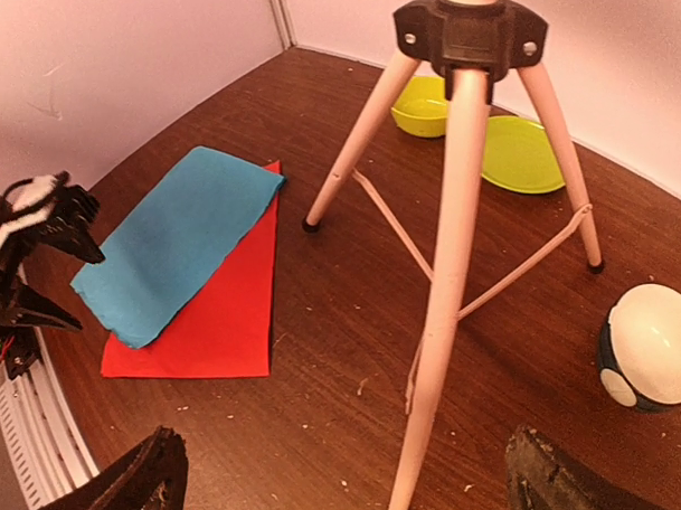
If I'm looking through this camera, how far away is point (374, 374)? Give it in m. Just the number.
0.327

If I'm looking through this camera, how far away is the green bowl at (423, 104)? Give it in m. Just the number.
0.516

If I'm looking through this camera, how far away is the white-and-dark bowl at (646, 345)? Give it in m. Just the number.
0.268

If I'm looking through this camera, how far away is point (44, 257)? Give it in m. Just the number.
0.499

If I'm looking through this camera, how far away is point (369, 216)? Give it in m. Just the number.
0.433

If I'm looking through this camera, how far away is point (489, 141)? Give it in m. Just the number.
0.466

